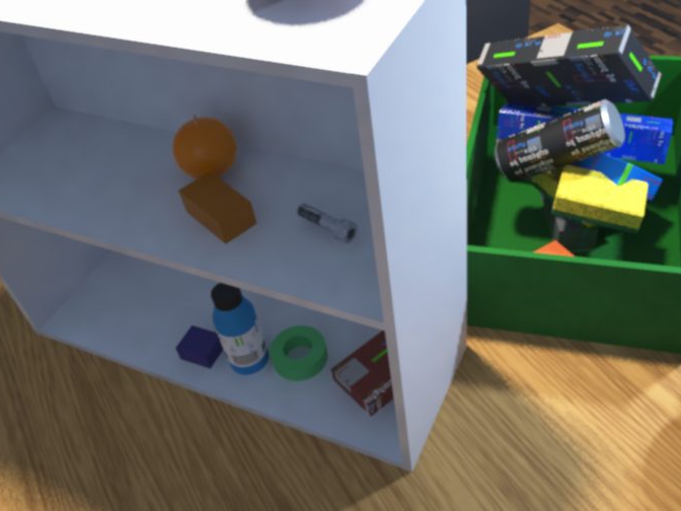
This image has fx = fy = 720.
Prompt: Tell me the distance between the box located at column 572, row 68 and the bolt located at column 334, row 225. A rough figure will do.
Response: around 380 mm

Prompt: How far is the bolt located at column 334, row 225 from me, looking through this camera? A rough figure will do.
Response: around 603 mm

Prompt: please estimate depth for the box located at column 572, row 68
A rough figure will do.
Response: around 806 mm

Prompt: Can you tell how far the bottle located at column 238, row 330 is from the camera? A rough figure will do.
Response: around 737 mm

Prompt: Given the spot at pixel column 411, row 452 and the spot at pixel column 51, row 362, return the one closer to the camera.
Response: the spot at pixel column 411, row 452

